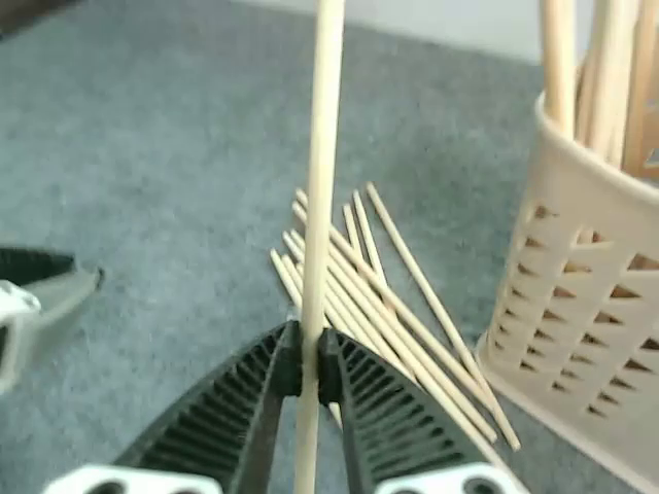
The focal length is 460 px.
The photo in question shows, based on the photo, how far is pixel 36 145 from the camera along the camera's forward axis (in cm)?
40.4

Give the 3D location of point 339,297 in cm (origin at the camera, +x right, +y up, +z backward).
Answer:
(-0.1, -3.0, -27.5)

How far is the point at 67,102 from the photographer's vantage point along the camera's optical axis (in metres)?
0.444

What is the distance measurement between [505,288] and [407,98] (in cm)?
26.2

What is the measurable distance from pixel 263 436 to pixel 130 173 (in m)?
0.331

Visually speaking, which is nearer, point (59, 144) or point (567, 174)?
point (567, 174)

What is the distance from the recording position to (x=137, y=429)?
0.242 meters

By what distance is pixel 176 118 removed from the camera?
41.2 centimetres

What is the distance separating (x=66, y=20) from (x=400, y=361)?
1.908 ft

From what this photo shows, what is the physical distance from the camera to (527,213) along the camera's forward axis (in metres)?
0.152

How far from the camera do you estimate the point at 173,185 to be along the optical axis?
357 mm

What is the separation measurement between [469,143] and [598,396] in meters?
0.226

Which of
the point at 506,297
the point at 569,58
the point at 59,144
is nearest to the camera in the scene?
the point at 569,58

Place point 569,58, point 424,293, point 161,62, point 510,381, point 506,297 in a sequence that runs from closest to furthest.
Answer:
point 569,58
point 506,297
point 510,381
point 424,293
point 161,62

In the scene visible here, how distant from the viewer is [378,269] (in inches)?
11.32

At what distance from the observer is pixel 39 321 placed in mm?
177

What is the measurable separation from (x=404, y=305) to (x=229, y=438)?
0.193 metres

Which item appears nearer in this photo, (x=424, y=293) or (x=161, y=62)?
(x=424, y=293)

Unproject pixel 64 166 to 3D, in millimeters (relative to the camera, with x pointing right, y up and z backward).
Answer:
(-228, 67, -384)

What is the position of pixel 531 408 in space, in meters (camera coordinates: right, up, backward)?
(0.094, -0.079, -0.230)

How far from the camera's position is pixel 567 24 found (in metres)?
0.117

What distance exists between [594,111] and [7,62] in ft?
1.948
